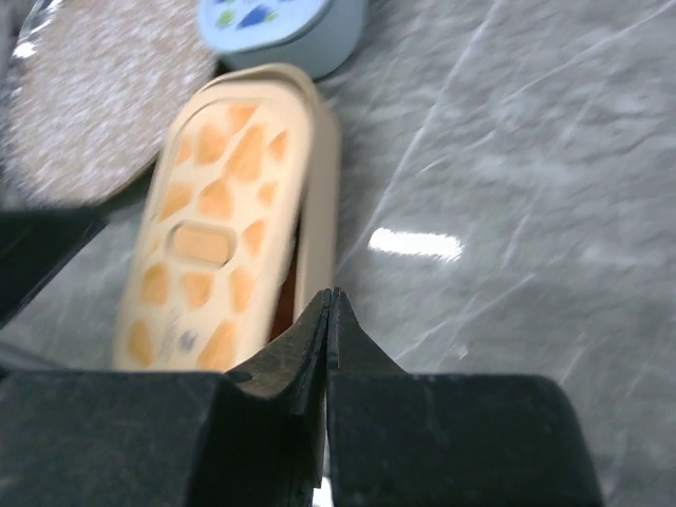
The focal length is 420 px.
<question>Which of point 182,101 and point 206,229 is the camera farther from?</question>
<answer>Point 182,101.</answer>
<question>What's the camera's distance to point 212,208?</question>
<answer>Approximately 223 mm.</answer>
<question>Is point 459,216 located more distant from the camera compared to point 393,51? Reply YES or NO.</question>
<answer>NO.</answer>
